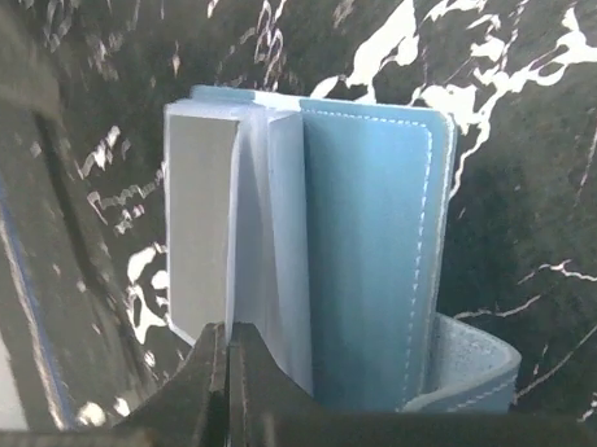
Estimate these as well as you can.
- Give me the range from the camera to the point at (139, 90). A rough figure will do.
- 11 inches
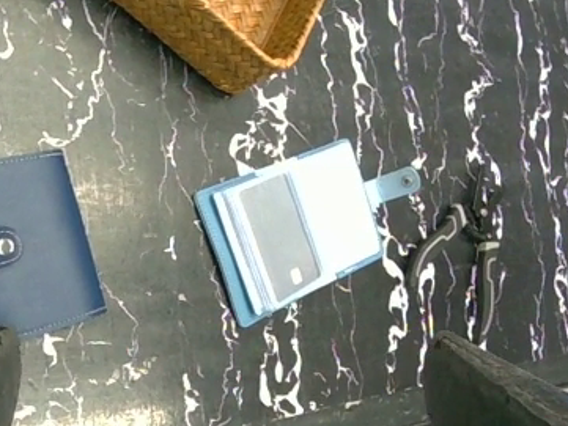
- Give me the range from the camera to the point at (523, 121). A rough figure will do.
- 30 inches
